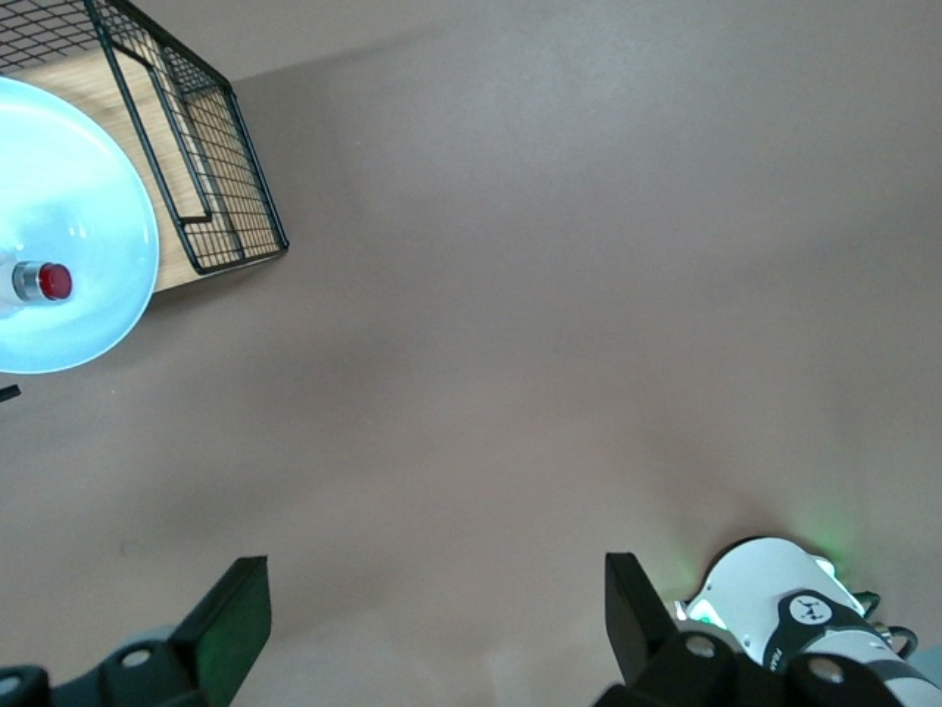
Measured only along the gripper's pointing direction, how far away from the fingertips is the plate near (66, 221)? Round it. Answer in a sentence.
Measured along the approach axis, the fingertips are short of the plate near (66, 221) by 0.23 m.

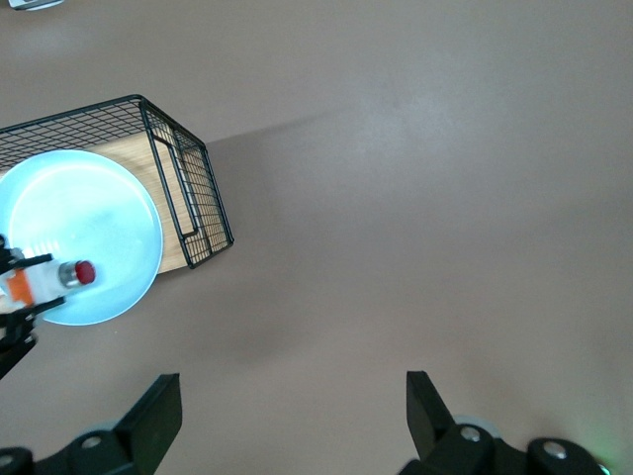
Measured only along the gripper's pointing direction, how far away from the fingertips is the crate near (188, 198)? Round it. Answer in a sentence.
Measured along the approach axis, the fingertips are short of the crate near (188, 198) by 0.24 m.

